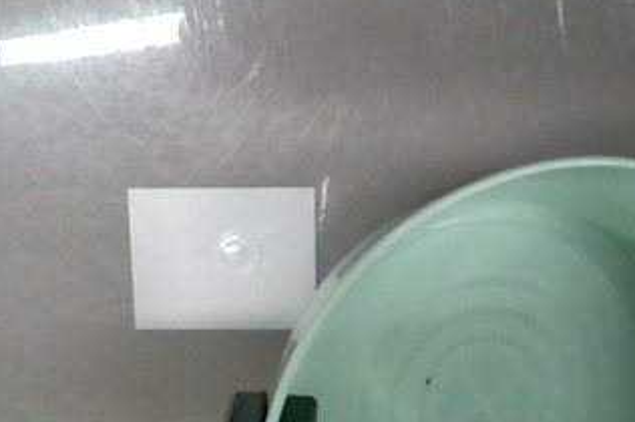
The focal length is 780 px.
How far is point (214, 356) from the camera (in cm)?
19.5
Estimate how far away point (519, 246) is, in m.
0.176
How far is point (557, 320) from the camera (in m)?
0.180
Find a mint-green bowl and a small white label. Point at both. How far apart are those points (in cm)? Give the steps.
Mint-green bowl: pixel (587, 350), depth: about 18.1 cm
Small white label: pixel (222, 258), depth: about 19.0 cm
Offset in the image plane: about 8.9 cm
Depth offset = 19.0 - 18.1 = 0.9 cm
Straight-line distance = sqrt(offset in the image plane^2 + depth offset^2) = sqrt(8.9^2 + 0.9^2) = 8.9 cm
